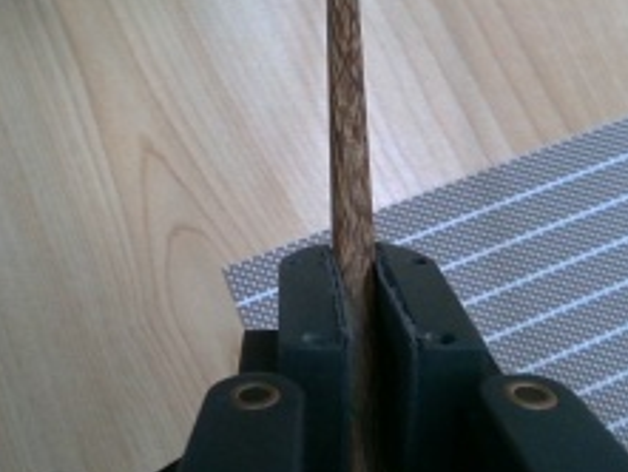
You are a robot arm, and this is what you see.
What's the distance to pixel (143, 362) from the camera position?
I'd say 0.184 m.

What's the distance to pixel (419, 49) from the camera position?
I'd say 0.214 m.

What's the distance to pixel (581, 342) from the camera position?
I'd say 0.194 m.

